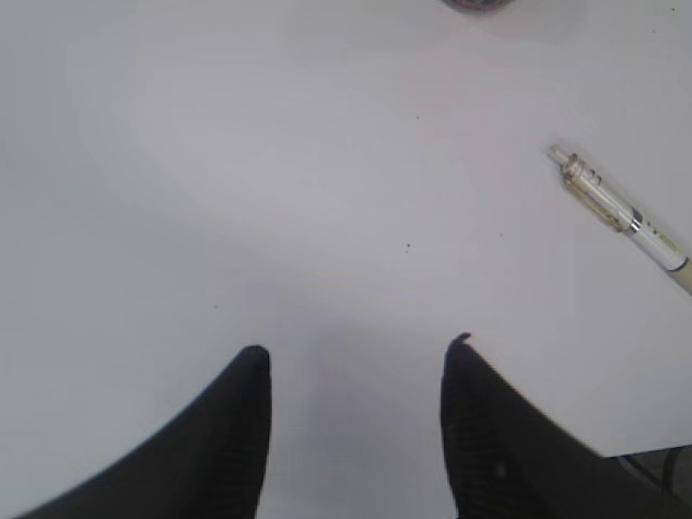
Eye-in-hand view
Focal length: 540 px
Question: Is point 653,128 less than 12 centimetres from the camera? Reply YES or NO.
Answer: NO

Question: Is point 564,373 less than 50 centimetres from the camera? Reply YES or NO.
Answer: YES

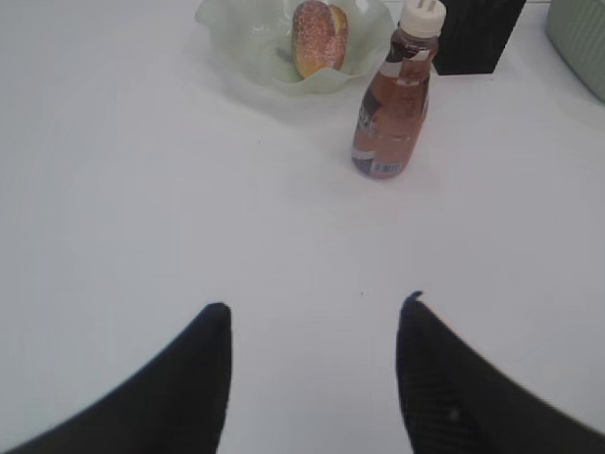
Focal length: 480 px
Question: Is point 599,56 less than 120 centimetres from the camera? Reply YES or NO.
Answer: YES

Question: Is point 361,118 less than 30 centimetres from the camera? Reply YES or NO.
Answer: NO

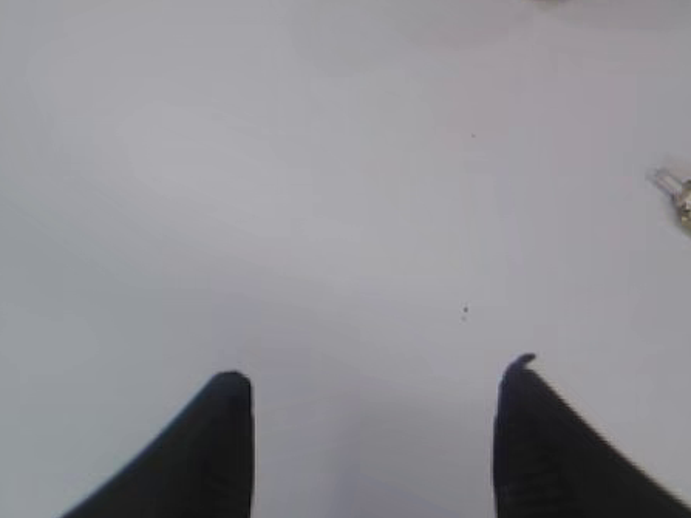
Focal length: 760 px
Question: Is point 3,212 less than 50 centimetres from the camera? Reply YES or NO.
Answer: YES

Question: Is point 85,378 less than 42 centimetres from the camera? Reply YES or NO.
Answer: YES

